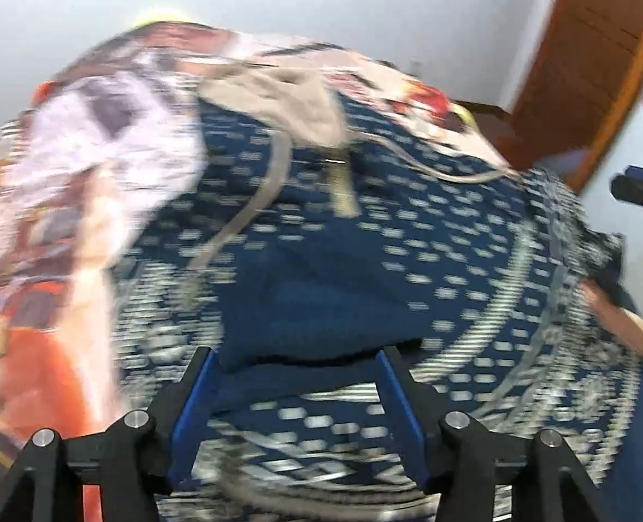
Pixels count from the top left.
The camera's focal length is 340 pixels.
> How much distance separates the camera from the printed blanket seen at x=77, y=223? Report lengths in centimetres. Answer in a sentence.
The range from the camera to the printed blanket seen at x=77, y=223 is 29.6 cm.
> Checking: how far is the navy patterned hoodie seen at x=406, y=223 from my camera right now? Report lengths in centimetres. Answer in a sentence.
The depth at the navy patterned hoodie seen at x=406, y=223 is 32.5 cm.
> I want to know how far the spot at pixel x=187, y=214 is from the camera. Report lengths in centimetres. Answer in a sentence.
Relative to the camera, the spot at pixel x=187, y=214 sits at a depth of 31.8 cm.
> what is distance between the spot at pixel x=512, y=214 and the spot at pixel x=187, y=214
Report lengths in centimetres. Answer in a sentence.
The estimated distance from the spot at pixel x=187, y=214 to the spot at pixel x=512, y=214 is 35.4 cm.
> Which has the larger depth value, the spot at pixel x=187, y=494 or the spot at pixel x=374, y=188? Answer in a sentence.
Of the spot at pixel x=187, y=494 and the spot at pixel x=374, y=188, the one sitting further away is the spot at pixel x=374, y=188.
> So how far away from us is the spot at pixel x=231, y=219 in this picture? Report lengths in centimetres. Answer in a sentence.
The spot at pixel x=231, y=219 appears at a camera distance of 31.7 cm.
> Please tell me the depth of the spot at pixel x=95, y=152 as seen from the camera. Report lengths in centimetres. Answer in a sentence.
The camera sees the spot at pixel x=95, y=152 at a depth of 39.1 cm.
